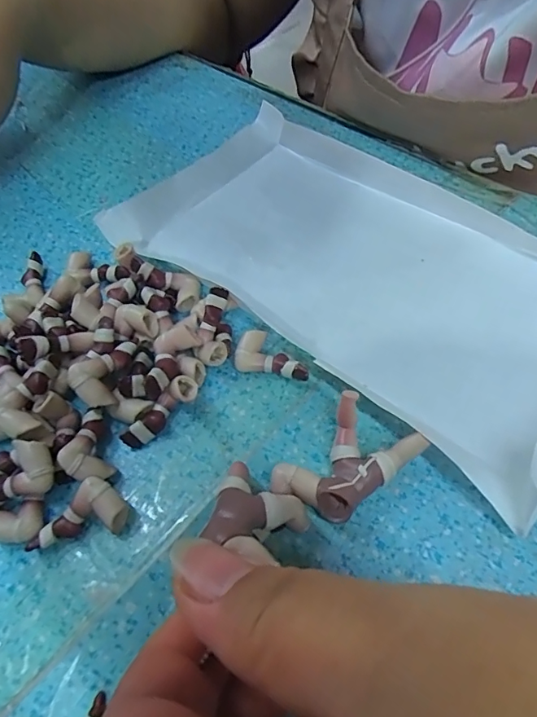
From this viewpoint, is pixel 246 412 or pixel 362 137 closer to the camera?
pixel 246 412

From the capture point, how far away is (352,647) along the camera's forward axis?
0.199 feet

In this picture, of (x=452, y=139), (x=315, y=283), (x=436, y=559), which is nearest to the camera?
(x=436, y=559)

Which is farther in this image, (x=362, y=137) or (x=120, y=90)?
(x=120, y=90)

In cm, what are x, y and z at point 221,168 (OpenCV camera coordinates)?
(-2.3, -9.3, 22.8)

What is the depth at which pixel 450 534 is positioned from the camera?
134 mm

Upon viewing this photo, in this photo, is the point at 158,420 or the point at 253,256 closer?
the point at 158,420

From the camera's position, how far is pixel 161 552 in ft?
0.45

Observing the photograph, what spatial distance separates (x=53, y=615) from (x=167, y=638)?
57mm

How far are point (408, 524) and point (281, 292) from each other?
9.8 cm

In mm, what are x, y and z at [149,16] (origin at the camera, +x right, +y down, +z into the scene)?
(-70, -200, 273)

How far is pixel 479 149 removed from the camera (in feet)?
0.69

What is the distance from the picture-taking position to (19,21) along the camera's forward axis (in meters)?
0.21

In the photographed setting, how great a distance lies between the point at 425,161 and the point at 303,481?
0.17 metres

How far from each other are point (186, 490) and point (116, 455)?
0.03 m

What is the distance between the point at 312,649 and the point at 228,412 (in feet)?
0.33

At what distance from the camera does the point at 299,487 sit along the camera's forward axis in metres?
0.14

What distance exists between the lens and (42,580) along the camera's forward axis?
135 millimetres

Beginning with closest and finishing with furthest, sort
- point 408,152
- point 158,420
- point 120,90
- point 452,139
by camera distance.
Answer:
1. point 158,420
2. point 452,139
3. point 408,152
4. point 120,90

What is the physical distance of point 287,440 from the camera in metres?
0.15

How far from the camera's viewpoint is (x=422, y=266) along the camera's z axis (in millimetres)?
189

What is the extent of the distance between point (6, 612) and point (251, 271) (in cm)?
14.2

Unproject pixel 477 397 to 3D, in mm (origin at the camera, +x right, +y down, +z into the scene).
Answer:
(69, 13, 153)
